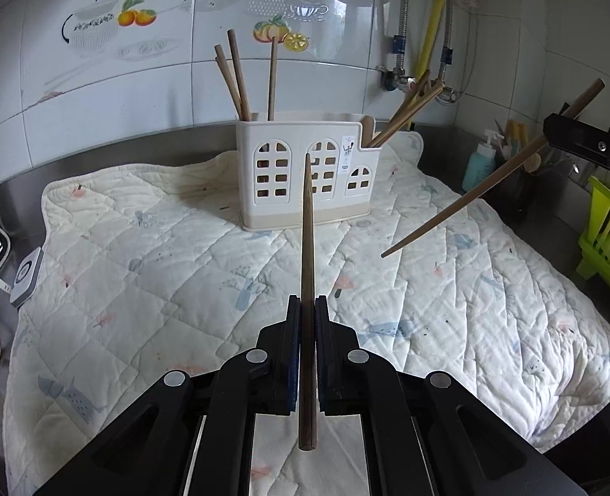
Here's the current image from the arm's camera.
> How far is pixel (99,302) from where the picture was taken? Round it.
22 centimetres
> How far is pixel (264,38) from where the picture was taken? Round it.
33 centimetres
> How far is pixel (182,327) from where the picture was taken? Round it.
22 centimetres
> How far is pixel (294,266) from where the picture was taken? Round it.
30 centimetres
